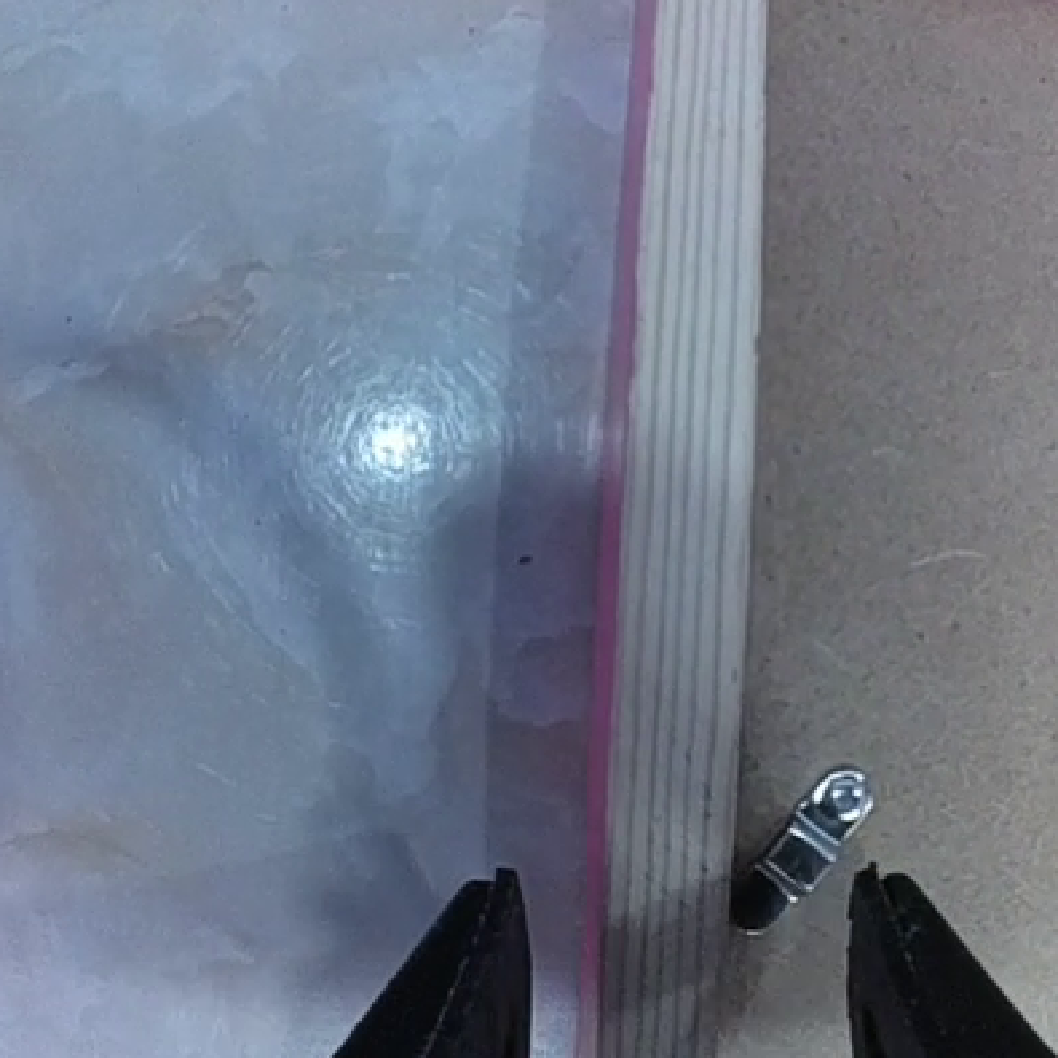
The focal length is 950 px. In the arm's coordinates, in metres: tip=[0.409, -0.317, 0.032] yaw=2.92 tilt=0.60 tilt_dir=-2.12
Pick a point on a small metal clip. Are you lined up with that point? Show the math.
Small metal clip: at (807, 847)
Spot straight below the gripper: (680, 910)
Error right in the picture ~ 0.019 m
Error up in the picture ~ 0.003 m
Picture right, in the arm's axes = (cos(yaw), sin(yaw)) = (cos(2.92), sin(2.92)) = (-0.976, 0.220)
Picture up, in the arm's axes = (-sin(yaw), cos(yaw)) = (-0.220, -0.976)
Move = error right * picture right + error up * picture up = 0.019 * (-0.976, 0.220) + 0.003 * (-0.220, -0.976) = (-0.019, 0.001) m
New position = tip + move = (0.409, -0.317) + (-0.019, 0.001) = (0.390, -0.316) m
Length of the move = sqrt((-0.019)**2 + 0.001**2) = 0.019 m
Lined up (within 0.02 m)? 0.019 < 0.02, so yes
